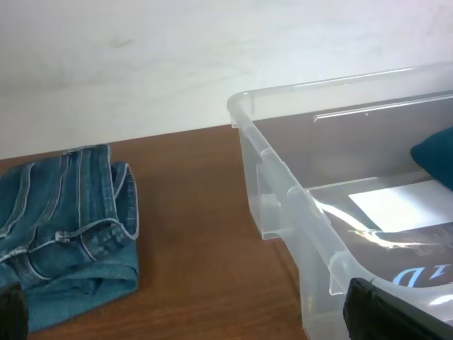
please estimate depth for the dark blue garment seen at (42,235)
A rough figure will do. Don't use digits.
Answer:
Thirty centimetres.
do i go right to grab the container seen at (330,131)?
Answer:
Yes.
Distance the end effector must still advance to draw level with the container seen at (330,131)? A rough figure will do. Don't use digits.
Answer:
Twenty-nine centimetres.
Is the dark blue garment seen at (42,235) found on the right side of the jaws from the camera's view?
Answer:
No.
